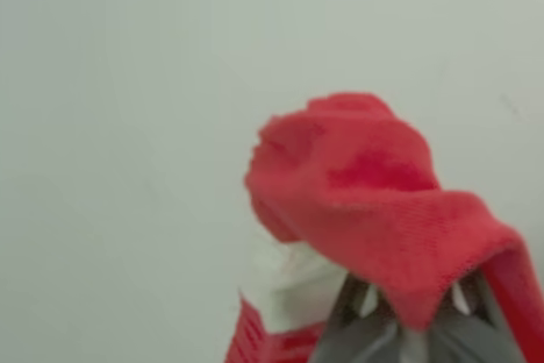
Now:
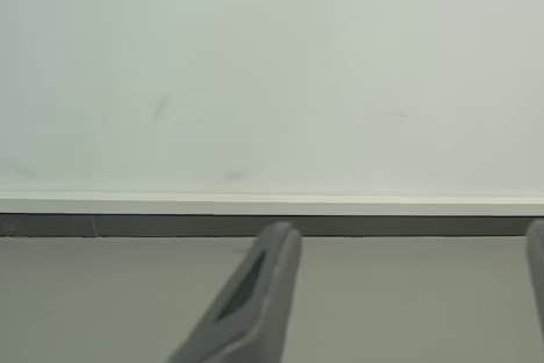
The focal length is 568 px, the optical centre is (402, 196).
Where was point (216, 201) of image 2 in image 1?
out of view
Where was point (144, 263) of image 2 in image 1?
out of view
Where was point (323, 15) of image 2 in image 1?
[129, 242]
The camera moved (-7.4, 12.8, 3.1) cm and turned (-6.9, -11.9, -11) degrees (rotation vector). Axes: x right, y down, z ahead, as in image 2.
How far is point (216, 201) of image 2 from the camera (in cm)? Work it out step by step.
In image 1: out of view, so can't triangulate
Depth ≈ 73.9 cm
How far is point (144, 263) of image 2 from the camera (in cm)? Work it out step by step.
In image 1: out of view, so can't triangulate
Depth ≈ 72.9 cm
